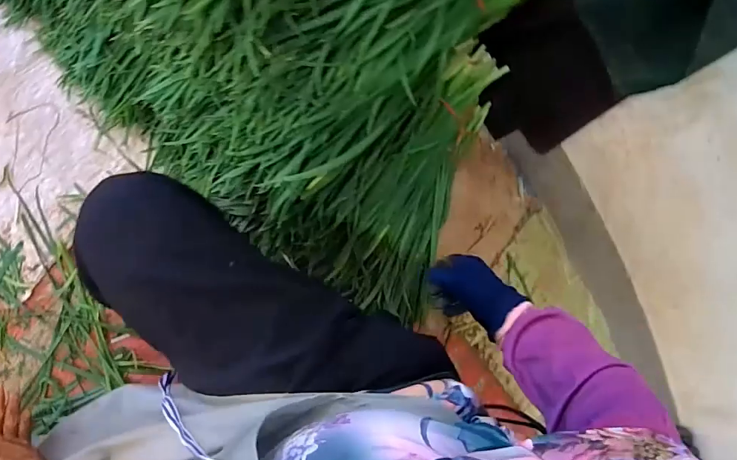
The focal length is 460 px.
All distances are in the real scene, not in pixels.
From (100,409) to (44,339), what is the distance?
0.296 metres

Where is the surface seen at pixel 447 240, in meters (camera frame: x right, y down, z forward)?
(0.158, 0.020, 0.899)

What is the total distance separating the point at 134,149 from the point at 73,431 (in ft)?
1.556

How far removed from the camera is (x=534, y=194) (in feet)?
3.081

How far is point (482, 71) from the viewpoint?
2.452 feet

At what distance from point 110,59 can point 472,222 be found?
72.6 centimetres

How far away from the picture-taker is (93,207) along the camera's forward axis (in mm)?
319

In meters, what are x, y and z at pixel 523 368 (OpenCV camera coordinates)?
(0.165, 0.138, 0.439)

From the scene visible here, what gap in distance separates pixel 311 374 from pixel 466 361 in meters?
0.584

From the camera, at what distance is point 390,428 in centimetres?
26.5

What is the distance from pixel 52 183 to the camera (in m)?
0.634

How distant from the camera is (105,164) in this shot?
0.672m

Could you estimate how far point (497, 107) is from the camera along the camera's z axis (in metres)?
0.837

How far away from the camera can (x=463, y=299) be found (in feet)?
1.811

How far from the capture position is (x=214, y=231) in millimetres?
334

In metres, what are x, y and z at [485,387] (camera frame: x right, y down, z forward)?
(0.241, 0.304, 0.848)
